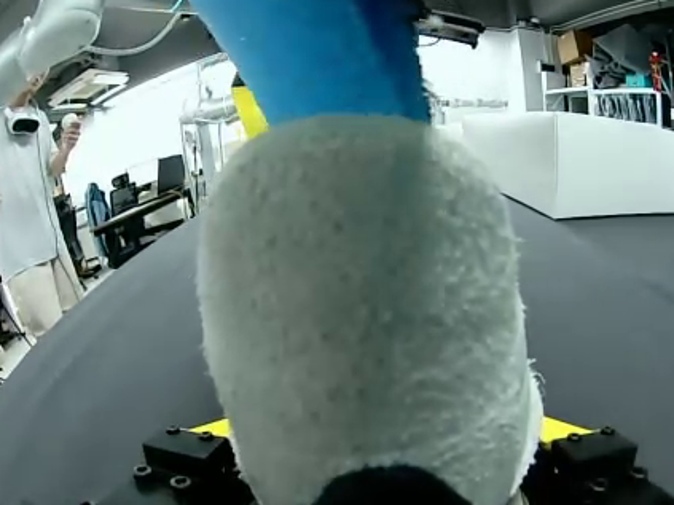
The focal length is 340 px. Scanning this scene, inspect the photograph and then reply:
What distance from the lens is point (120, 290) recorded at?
0.385m

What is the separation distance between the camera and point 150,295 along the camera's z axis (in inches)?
13.53

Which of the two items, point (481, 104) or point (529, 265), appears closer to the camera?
point (529, 265)

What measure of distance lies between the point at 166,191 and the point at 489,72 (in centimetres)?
430.8

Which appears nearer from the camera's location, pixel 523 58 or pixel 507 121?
pixel 507 121

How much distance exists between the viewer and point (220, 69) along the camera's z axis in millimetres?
1871

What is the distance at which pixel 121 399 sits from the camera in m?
0.177

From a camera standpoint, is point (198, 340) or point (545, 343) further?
point (198, 340)

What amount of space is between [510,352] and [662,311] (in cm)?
22.0

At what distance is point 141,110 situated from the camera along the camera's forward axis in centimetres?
431.9

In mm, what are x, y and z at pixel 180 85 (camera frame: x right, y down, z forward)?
(-2439, -2554, 4232)

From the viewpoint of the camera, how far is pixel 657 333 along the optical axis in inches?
5.31

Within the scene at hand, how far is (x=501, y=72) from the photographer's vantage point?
3894mm

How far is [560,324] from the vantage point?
0.568 feet

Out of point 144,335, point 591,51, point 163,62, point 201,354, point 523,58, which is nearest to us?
point 201,354

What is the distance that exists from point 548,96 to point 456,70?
1379 mm

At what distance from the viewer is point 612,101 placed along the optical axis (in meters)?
2.364

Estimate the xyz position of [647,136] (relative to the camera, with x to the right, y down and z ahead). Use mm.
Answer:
(422, -188, 299)

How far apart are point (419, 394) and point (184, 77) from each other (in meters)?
5.497

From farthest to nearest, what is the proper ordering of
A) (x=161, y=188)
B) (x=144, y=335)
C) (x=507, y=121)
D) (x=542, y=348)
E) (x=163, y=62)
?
(x=163, y=62), (x=161, y=188), (x=507, y=121), (x=144, y=335), (x=542, y=348)

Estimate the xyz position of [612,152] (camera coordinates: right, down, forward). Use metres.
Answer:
(0.351, -0.149, 0.316)

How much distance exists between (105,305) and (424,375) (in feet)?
1.422

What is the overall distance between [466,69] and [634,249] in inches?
186.44
